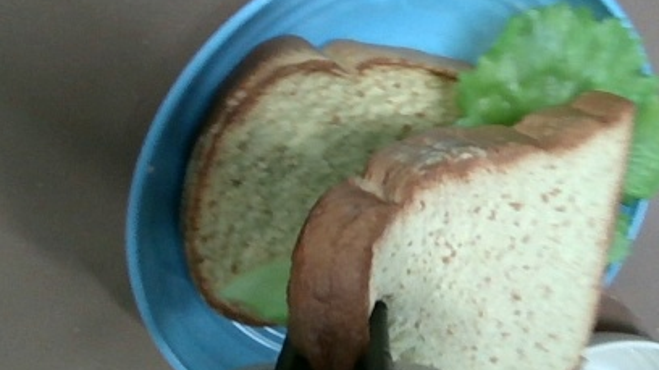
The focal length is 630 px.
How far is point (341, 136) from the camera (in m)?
0.194
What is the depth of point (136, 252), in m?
0.193
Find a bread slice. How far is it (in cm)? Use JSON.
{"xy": [301, 115], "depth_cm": 19.1}
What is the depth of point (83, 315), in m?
0.219
